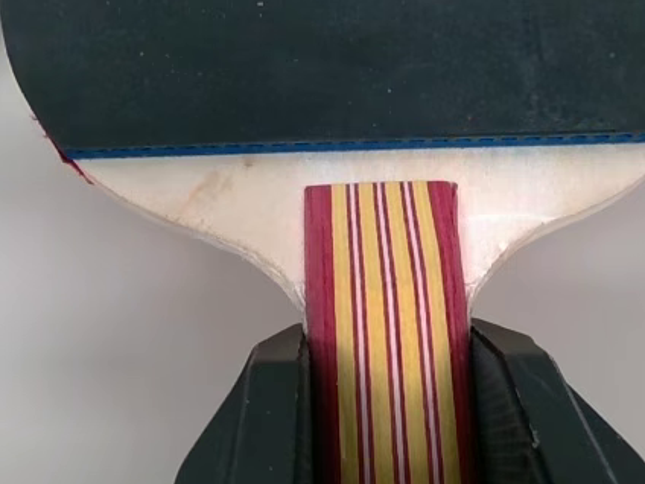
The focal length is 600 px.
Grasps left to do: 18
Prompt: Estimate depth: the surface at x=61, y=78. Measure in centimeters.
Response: 10.6

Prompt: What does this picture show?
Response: A table tennis paddle with a dark rubber face and a striped handle is held between two black gripper fingers.

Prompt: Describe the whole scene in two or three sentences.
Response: A close-up view shows a table tennis paddle with a dark rubber face, a blue strip along the rubber's edge and a pale wooden neck. Its handle has yellow, dark red and white stripes and sits between two black gripper fingers. The background is a plain light grey surface.

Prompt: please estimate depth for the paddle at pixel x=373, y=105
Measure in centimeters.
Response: 10.7

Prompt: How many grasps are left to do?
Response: 18 grasps

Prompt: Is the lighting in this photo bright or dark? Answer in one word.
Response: Bright

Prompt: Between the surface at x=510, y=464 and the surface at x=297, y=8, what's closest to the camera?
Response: surface at x=510, y=464

